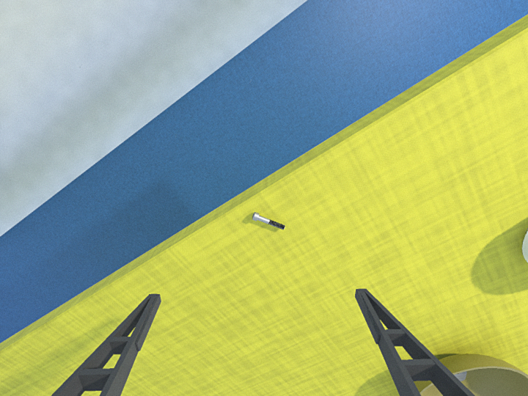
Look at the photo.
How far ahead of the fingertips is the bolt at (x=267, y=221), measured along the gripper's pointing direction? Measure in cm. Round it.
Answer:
about 12 centimetres
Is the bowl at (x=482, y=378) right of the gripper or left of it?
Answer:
right
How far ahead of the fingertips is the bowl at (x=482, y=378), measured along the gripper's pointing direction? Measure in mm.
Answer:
about 126 millimetres
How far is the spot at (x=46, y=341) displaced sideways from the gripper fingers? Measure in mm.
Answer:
253 millimetres left
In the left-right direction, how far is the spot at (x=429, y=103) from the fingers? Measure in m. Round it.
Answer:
0.13 metres right
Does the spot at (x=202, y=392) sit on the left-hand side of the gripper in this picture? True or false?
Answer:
true
